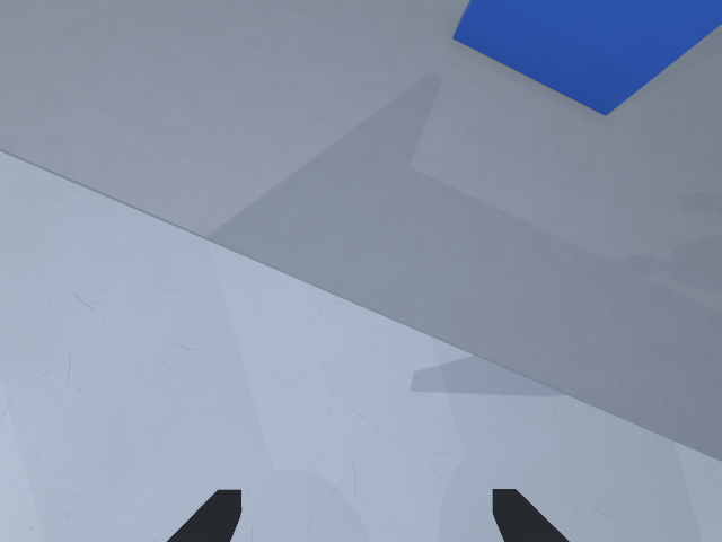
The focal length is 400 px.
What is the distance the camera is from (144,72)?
103.1cm

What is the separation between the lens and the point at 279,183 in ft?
3.373

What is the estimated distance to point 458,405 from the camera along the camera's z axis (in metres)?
0.240

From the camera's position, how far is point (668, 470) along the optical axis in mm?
257

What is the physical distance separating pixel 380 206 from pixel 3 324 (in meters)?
0.922

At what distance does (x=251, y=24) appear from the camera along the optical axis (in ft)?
3.725

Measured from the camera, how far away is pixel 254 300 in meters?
0.232

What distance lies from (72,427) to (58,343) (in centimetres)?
4.3

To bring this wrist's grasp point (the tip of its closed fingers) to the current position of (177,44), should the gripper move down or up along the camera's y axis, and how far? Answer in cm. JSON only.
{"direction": "up", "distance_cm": 68.7}

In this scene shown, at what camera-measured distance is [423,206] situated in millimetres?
1098

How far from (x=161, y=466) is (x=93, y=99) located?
1099mm

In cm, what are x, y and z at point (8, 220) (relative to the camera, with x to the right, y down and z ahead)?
(-19.2, -2.7, 21.6)

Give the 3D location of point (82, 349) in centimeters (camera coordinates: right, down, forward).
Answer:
(-14.6, 4.1, 20.8)

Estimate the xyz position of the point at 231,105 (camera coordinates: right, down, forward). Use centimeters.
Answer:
(-34.5, -44.1, 105.8)

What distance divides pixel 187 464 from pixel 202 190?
0.888m

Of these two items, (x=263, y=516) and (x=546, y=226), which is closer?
(x=263, y=516)

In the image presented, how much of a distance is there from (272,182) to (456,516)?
0.926 m

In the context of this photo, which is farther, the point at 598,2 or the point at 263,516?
the point at 598,2

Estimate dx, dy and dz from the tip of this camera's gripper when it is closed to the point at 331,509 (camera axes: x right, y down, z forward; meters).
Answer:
(-0.018, 0.053, 0.083)

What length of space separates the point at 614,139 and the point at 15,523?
1599mm

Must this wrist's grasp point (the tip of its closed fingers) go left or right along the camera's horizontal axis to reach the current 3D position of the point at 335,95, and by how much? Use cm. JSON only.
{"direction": "left", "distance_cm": 7.4}

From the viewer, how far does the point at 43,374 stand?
0.201 metres

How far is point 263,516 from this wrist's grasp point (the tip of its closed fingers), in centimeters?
10.6

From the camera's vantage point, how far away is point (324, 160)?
107.1 cm

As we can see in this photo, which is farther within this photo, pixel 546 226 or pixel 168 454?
pixel 546 226
